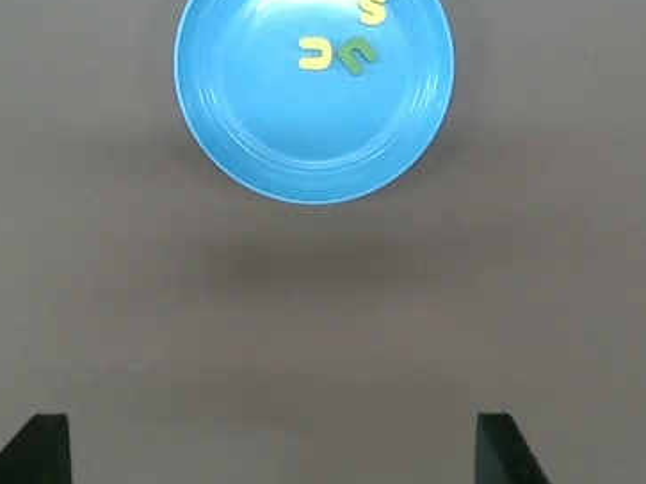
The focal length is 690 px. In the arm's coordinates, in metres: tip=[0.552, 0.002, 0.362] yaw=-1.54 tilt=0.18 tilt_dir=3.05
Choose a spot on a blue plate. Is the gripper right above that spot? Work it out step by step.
Blue plate: at (244, 116)
Spot straight below the gripper: (315, 125)
Offset right in the picture ≈ -0.052 m
Offset up in the picture ≈ 0.008 m
Picture right, in the arm's axes = (cos(yaw), sin(yaw)) = (cos(-1.54), sin(-1.54)) = (0.031, -1.000)
Picture up, in the arm's axes = (-sin(yaw), cos(yaw)) = (1.000, 0.031)
Move = offset right × picture right + offset up × picture up = -0.052 × (0.031, -1.000) + 0.008 × (1.000, 0.031) = (0.006, 0.052) m
New position = tip + move = (0.552, 0.002) + (0.006, 0.052) = (0.558, 0.054) m
Length of the move = √(0.006² + 0.052²) = 0.052 m
Lined up (within 0.02 m)? 0.052 ≥ 0.02, so no
